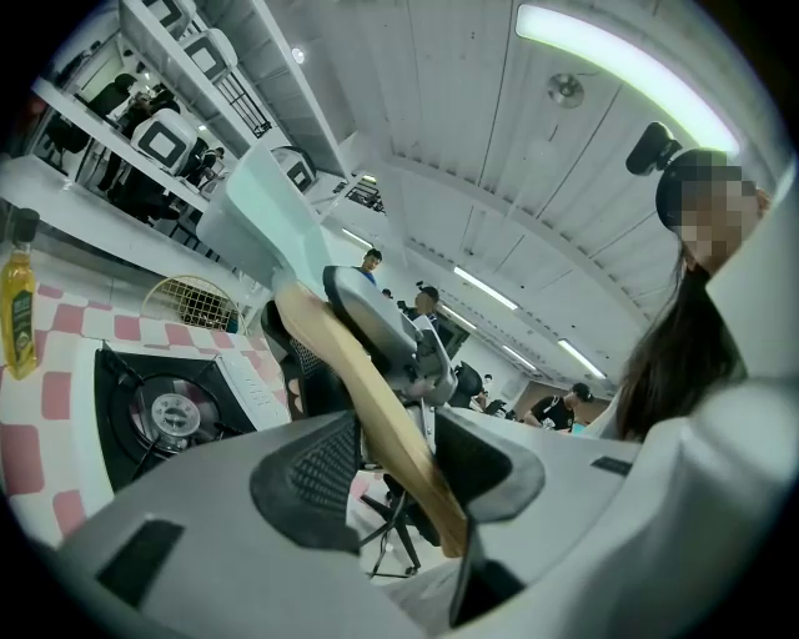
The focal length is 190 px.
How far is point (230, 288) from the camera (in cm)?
112.2
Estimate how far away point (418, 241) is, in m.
3.84
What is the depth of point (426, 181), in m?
1.94
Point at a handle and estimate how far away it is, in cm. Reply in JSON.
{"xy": [376, 401], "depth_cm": 7.9}
